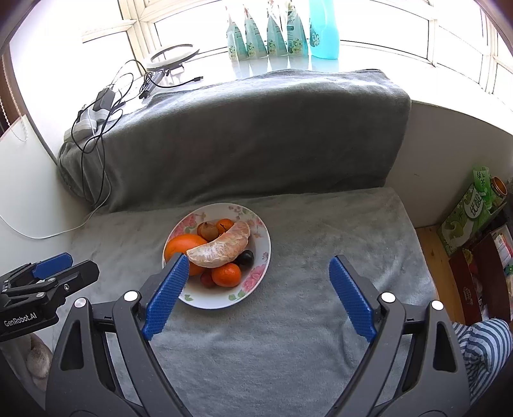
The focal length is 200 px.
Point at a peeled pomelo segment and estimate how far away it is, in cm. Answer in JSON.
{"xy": [221, 251], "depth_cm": 24.9}
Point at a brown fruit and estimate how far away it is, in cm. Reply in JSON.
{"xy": [207, 229], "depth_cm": 28.4}
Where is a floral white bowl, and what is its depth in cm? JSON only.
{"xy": [195, 294], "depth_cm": 25.6}
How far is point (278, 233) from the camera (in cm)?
32.2
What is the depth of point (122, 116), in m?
0.330
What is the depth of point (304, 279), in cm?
26.6
